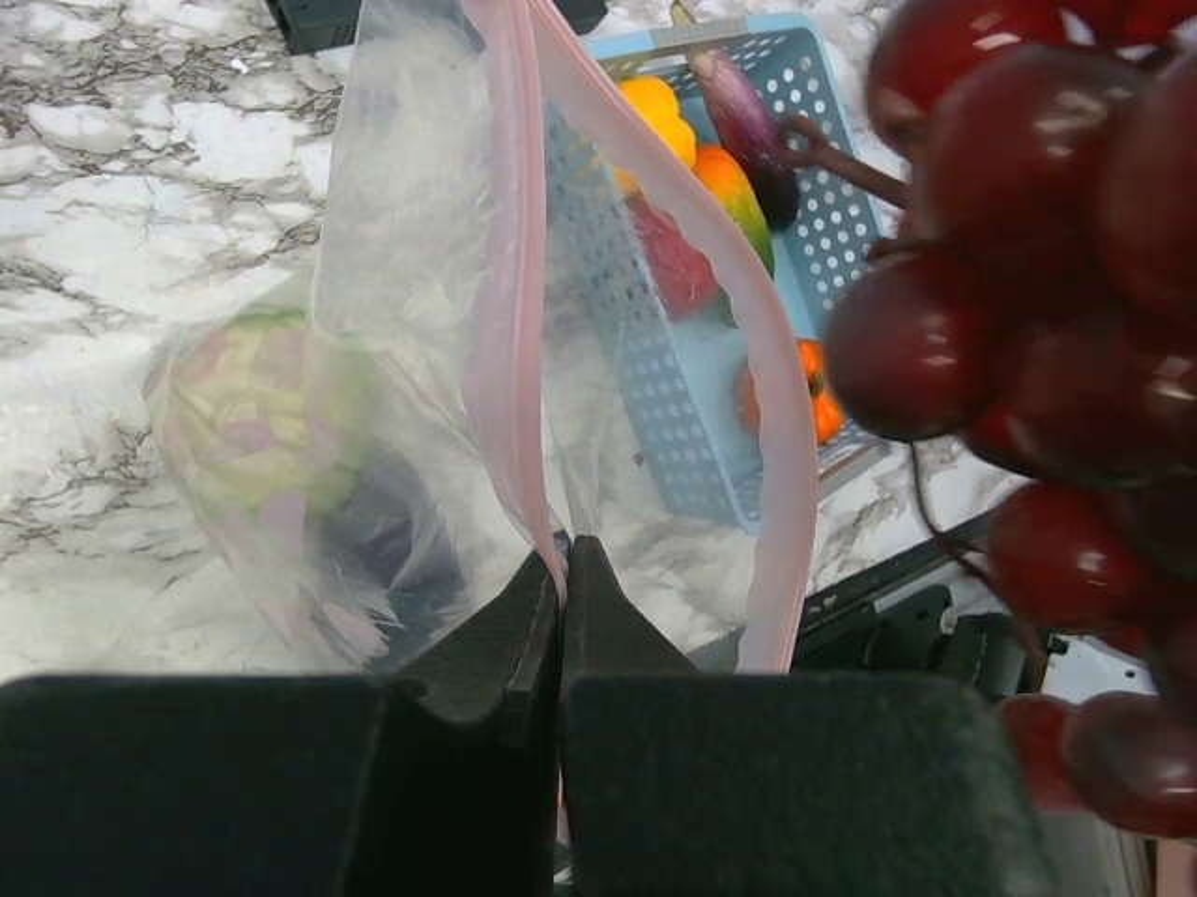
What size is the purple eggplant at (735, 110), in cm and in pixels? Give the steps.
Actual size ~ 13.5 cm
Opposite edges: (700, 49), (796, 217)
Size in pixels = sqrt((796 - 700)**2 + (217 - 49)**2) = 193 px
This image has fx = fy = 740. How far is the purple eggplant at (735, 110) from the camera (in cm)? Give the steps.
Distance = focal length * actual size / size in pixels = 740 * 13.5 / 193 = 51.8 cm
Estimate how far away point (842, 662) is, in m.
0.582
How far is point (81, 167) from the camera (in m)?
0.346
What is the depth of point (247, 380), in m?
0.293
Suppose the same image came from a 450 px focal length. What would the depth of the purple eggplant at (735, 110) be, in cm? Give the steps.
Distance = focal length * actual size / size in pixels = 450 * 13.5 / 193 = 31.5 cm
